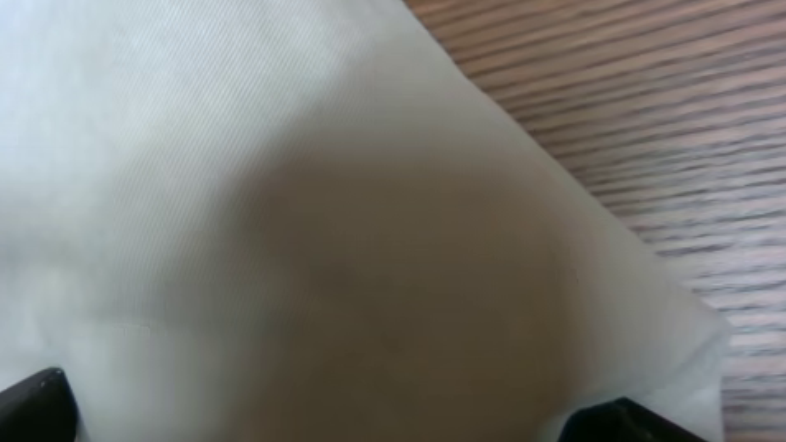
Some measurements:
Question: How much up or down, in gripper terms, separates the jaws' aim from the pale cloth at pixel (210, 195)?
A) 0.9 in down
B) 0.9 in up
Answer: B

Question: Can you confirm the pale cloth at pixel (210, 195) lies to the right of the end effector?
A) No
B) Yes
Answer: A

